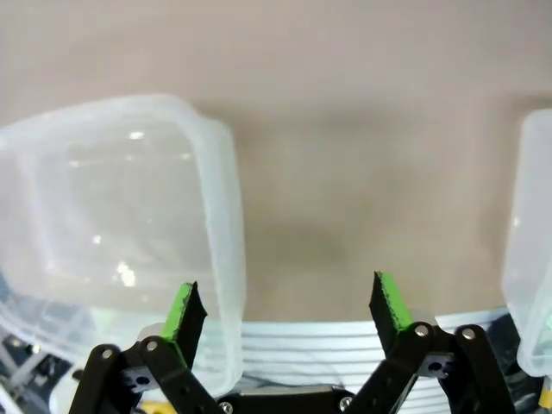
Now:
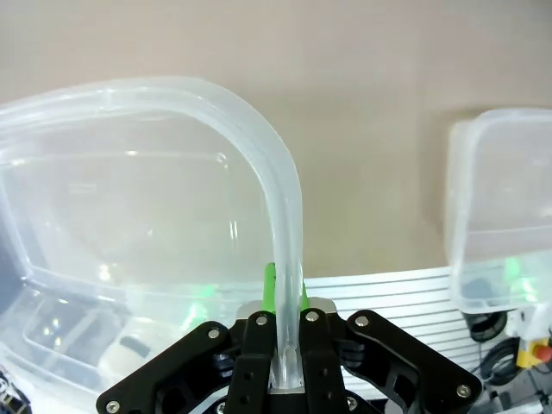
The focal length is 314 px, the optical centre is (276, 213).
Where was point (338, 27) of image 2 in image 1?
out of view
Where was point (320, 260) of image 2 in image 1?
[338, 298]
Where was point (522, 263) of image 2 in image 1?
out of view
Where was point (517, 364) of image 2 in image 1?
[539, 403]
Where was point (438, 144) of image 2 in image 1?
[507, 142]
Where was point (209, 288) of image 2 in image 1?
hidden
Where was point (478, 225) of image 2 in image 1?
[541, 253]
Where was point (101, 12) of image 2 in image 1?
out of view
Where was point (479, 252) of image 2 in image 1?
[537, 287]
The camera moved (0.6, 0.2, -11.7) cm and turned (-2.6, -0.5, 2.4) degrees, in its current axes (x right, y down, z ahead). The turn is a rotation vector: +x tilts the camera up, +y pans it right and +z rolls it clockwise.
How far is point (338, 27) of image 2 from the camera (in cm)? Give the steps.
Match in image 1: out of view, so can't triangulate
Depth by eye: about 28.6 cm
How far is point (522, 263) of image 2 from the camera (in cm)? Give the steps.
Match in image 1: out of view, so can't triangulate
Depth by eye: about 36.0 cm
